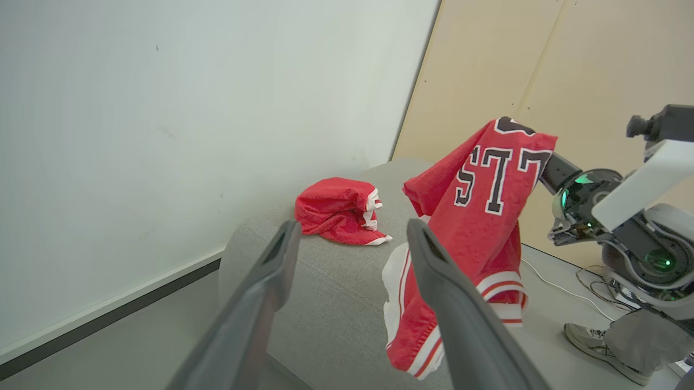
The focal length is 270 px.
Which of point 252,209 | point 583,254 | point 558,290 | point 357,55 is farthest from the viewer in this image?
point 583,254

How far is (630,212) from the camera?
17.0cm

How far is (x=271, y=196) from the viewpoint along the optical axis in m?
0.93

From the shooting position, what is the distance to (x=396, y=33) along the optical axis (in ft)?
3.92

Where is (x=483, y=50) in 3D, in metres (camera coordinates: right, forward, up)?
(0.686, 1.293, 0.792)

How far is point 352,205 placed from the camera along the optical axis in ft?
1.63

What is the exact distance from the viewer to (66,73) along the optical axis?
0.38m

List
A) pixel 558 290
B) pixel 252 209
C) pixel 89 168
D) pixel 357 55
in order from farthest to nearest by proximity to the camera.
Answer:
pixel 558 290 > pixel 357 55 > pixel 252 209 > pixel 89 168

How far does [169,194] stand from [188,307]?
315mm

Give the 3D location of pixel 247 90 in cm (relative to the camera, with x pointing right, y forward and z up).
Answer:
(-25.8, 67.5, 30.2)

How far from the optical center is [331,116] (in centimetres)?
103.6

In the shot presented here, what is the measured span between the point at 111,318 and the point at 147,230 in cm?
23.0

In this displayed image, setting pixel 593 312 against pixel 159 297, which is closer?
pixel 159 297

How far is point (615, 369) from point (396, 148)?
1411mm

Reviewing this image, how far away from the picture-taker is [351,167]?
4.512 ft

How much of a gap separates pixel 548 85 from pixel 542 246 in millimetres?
860

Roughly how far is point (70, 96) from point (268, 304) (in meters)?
0.56

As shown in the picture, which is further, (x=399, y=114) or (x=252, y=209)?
(x=399, y=114)

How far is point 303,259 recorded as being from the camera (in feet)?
1.56

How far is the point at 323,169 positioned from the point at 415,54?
0.92 m

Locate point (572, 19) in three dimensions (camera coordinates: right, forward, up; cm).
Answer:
(99.5, 109.1, 83.3)

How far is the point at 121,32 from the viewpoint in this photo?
0.41 m
